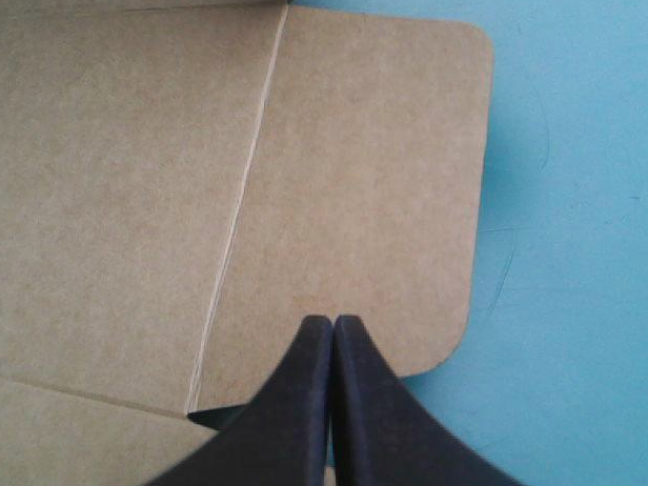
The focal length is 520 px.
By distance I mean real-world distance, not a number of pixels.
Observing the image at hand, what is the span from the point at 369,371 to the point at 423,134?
158 millimetres

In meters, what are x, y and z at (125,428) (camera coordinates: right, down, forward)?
(-0.078, 0.073, 0.212)

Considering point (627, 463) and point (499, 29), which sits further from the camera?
point (499, 29)

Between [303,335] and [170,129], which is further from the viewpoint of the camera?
[170,129]

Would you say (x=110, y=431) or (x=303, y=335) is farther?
(x=110, y=431)

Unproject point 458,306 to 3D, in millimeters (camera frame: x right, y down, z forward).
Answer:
(53, 25, 207)

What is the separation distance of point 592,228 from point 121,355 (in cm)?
20.7

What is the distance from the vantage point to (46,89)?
0.275 m

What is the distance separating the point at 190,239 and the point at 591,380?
6.84 inches

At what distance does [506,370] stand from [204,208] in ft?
0.478

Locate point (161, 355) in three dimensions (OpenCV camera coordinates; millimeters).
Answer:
(-68, 47, 221)

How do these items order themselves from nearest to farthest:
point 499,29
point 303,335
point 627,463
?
1. point 303,335
2. point 627,463
3. point 499,29

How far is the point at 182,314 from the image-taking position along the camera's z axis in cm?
22.5

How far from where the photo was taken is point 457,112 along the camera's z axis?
23.0 centimetres

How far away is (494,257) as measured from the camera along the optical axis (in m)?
0.224

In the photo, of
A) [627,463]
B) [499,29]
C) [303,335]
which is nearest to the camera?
[303,335]

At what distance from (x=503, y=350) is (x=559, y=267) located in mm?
43

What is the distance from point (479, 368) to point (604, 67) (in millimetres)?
157

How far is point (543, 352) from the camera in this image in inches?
8.22

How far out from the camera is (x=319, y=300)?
217mm

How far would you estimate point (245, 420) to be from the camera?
3.06 inches

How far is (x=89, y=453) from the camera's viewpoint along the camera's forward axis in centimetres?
21.0

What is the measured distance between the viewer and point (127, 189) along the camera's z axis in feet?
0.815
